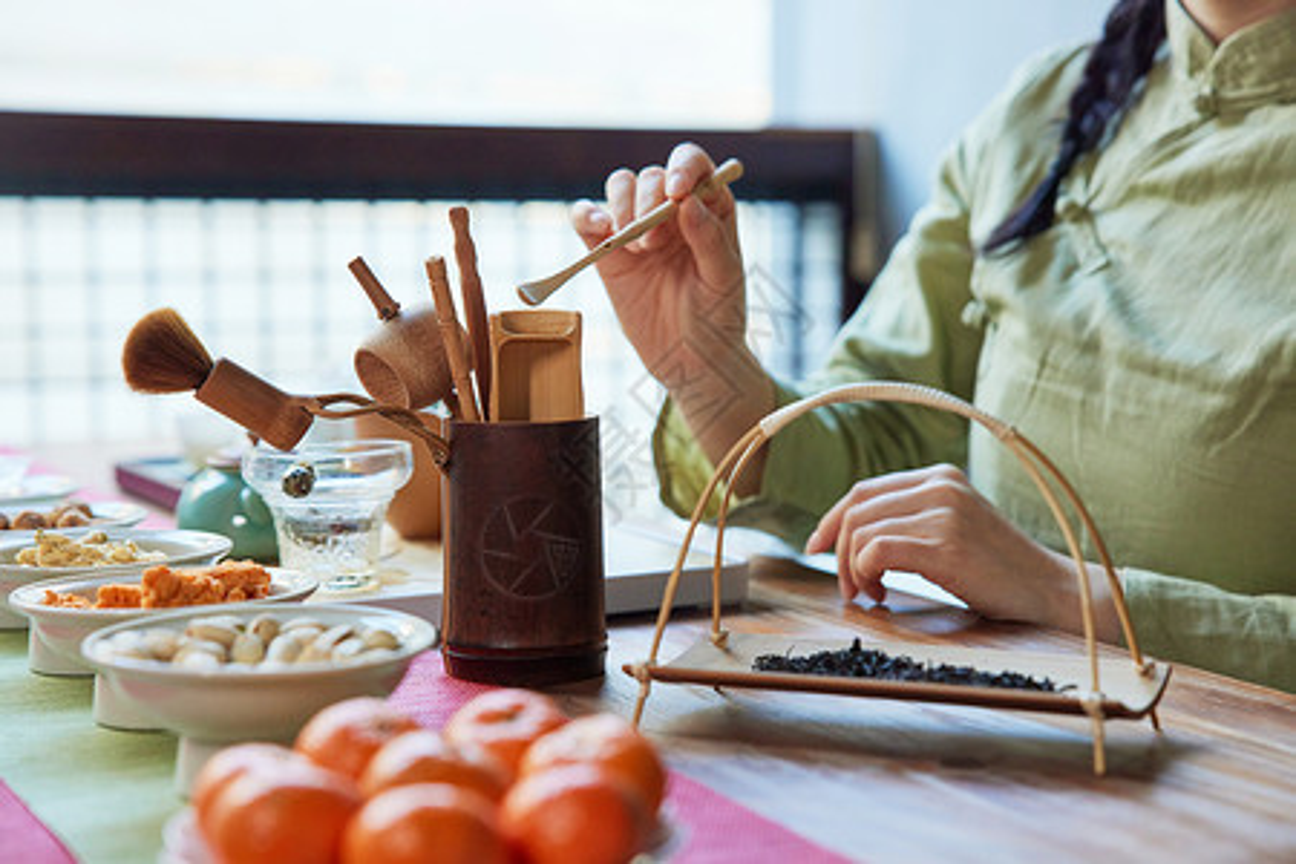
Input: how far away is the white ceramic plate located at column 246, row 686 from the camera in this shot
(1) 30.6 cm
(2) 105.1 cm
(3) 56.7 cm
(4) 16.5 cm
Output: (2)
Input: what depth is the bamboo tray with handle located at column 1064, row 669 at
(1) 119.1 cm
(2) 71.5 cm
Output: (1)
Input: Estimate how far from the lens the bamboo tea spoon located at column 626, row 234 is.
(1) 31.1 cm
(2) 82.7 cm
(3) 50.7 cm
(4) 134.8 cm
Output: (4)
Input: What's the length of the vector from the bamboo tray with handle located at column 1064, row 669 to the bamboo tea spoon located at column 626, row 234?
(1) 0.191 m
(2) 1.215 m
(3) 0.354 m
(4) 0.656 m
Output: (3)
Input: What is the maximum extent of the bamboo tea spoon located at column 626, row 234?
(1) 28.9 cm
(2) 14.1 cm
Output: (2)
